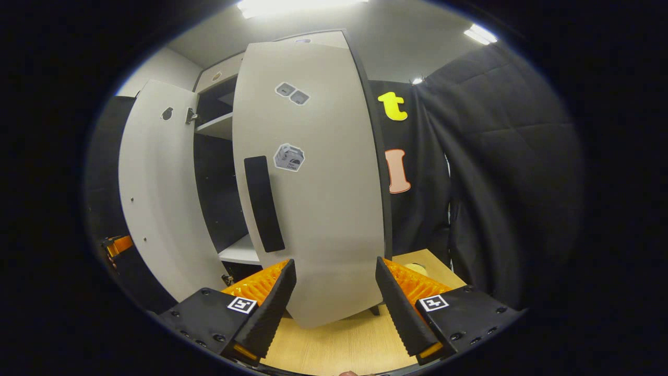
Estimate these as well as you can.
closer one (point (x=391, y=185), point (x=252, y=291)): Point (x=252, y=291).
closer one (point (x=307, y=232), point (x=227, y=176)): Point (x=307, y=232).
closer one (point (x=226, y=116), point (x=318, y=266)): Point (x=318, y=266).
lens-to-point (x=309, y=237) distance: 295 mm.
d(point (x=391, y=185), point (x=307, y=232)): 826 mm.
